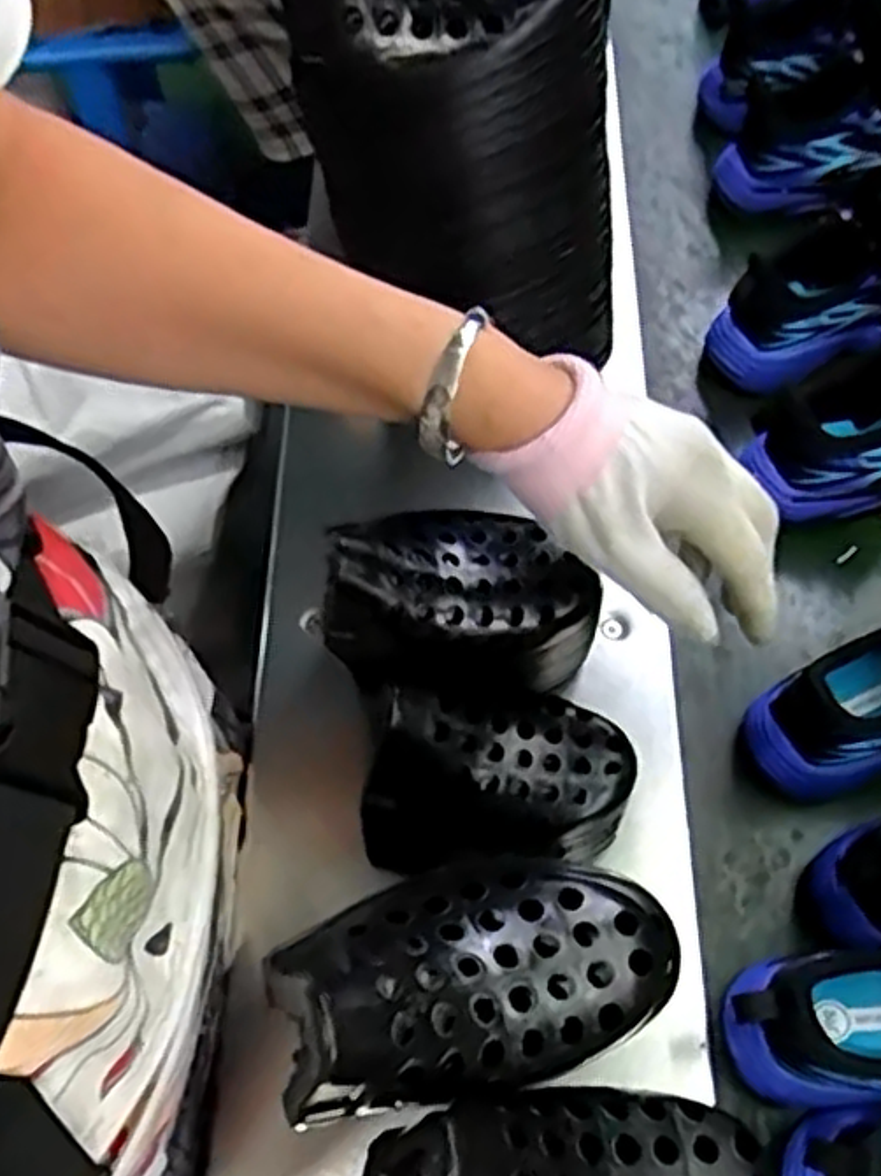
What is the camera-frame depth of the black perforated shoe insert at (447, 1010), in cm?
34.4
